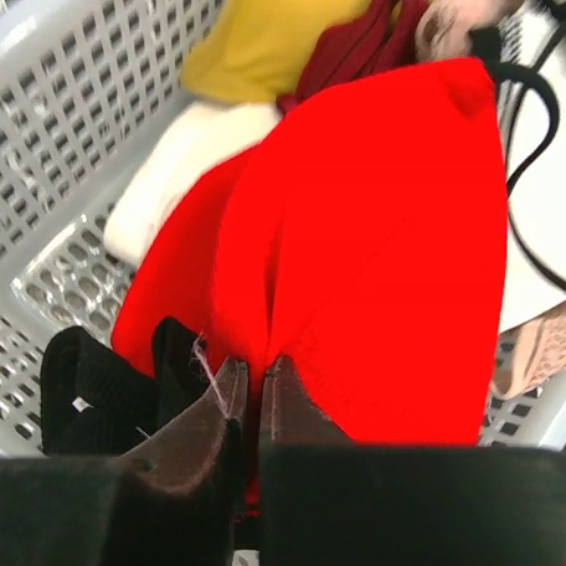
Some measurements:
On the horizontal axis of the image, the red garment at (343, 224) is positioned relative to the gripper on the right.
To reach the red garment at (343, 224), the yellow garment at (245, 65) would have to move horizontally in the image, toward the right.
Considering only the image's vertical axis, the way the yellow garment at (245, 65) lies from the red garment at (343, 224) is up.
